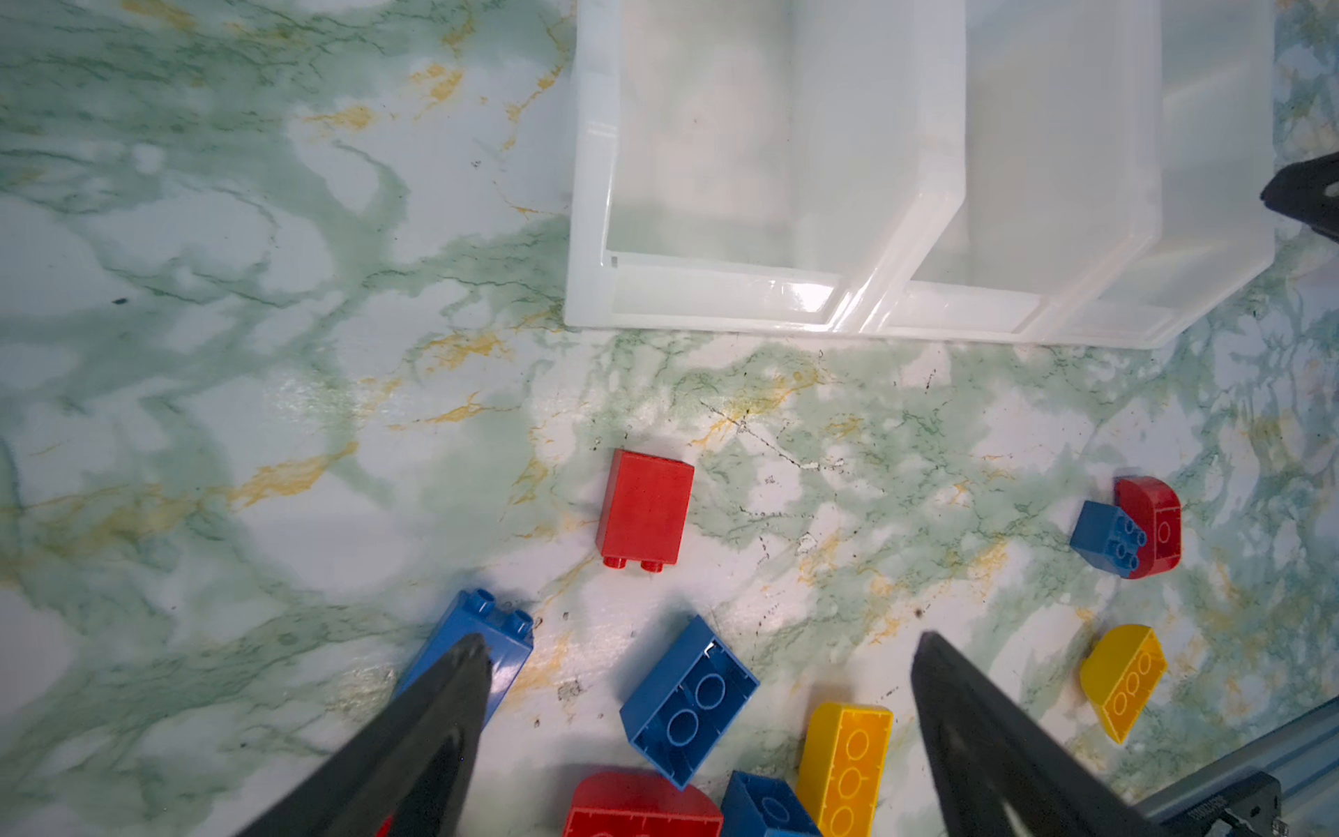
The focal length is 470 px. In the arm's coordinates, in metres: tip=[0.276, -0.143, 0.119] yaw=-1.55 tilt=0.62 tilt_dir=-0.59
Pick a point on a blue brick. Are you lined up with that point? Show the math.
Blue brick: at (681, 710)
Where the gripper would land, going straight down: (599, 536)
Offset right in the picture ≈ 0.031 m
Offset up in the picture ≈ -0.067 m
Picture right, in the arm's axes = (cos(yaw), sin(yaw)) = (cos(-1.55), sin(-1.55)) = (0.021, -1.000)
Picture up, in the arm's axes = (-sin(yaw), cos(yaw)) = (1.000, 0.021)
Move = offset right × picture right + offset up × picture up = 0.031 × (0.021, -1.000) + (-0.067) × (1.000, 0.021) = (-0.066, -0.032) m
Target = tip + move = (0.276, -0.143) + (-0.066, -0.032) = (0.210, -0.175) m
Distance to move = √((-0.066)² + (-0.032)²) = 0.073 m
Lined up (within 0.02 m)? 0.073 ≥ 0.02, so no
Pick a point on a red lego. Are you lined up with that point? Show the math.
Red lego: at (648, 489)
Where the gripper would land, going straight down: (599, 536)
Offset right in the picture ≈ 0.018 m
Offset up in the picture ≈ 0.016 m
Picture right, in the arm's axes = (cos(yaw), sin(yaw)) = (cos(-1.55), sin(-1.55)) = (0.021, -1.000)
Picture up, in the arm's axes = (-sin(yaw), cos(yaw)) = (1.000, 0.021)
Move = offset right × picture right + offset up × picture up = 0.018 × (0.021, -1.000) + 0.016 × (1.000, 0.021) = (0.016, -0.018) m
Target = tip + move = (0.276, -0.143) + (0.016, -0.018) = (0.292, -0.161) m
Distance to move = √(0.016² + (-0.018)²) = 0.024 m
Lined up (within 0.02 m)? 0.024 ≥ 0.02, so no
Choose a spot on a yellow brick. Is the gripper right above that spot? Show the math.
Yellow brick: at (848, 730)
Where the gripper would land, going straight down: (599, 536)
Offset right in the picture ≈ 0.112 m
Offset up in the picture ≈ -0.093 m
Picture right, in the arm's axes = (cos(yaw), sin(yaw)) = (cos(-1.55), sin(-1.55)) = (0.021, -1.000)
Picture up, in the arm's axes = (-sin(yaw), cos(yaw)) = (1.000, 0.021)
Move = offset right × picture right + offset up × picture up = 0.112 × (0.021, -1.000) + (-0.093) × (1.000, 0.021) = (-0.091, -0.114) m
Target = tip + move = (0.276, -0.143) + (-0.091, -0.114) = (0.185, -0.257) m
Distance to move = √((-0.091)² + (-0.114)²) = 0.146 m
Lined up (within 0.02 m)? 0.146 ≥ 0.02, so no
